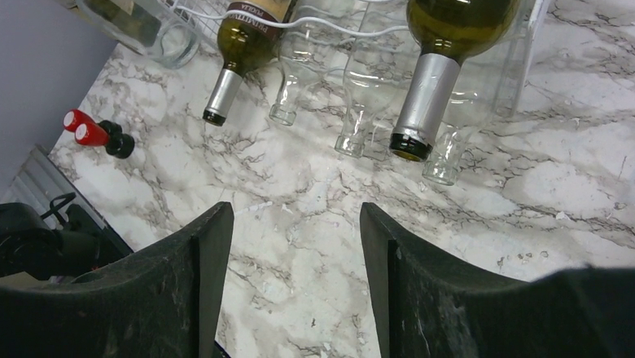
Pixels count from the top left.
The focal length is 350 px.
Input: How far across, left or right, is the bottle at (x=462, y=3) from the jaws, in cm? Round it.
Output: 10 cm to the right.
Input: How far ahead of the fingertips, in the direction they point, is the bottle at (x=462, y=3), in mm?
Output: 141 mm.
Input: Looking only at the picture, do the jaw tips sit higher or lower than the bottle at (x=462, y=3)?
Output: Lower.
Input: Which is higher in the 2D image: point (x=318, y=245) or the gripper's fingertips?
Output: The gripper's fingertips.
